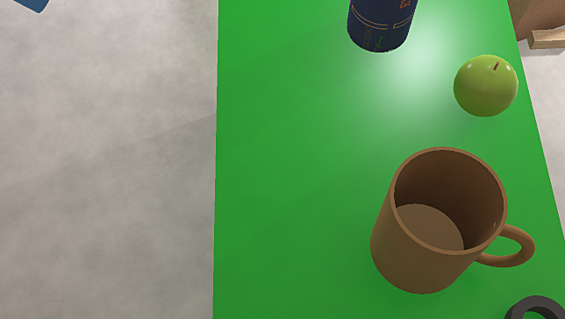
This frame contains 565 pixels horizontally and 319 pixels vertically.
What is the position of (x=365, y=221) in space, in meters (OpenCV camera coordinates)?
(0.076, 0.057, 0.552)

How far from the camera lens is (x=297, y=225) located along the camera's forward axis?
550 mm

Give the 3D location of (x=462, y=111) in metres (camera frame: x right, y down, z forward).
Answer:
(0.181, -0.048, 0.606)

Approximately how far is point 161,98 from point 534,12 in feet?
1.96

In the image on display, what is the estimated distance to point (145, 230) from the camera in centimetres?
85.2

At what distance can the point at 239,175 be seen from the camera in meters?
0.57

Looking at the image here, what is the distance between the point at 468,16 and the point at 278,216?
313mm

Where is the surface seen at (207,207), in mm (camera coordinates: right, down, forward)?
(-108, 69, 868)

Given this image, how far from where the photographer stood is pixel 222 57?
0.64 metres

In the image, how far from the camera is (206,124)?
931mm

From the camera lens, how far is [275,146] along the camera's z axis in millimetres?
587

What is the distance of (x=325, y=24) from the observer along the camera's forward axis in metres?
0.65

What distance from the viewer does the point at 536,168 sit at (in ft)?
1.89

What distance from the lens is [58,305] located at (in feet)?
2.64
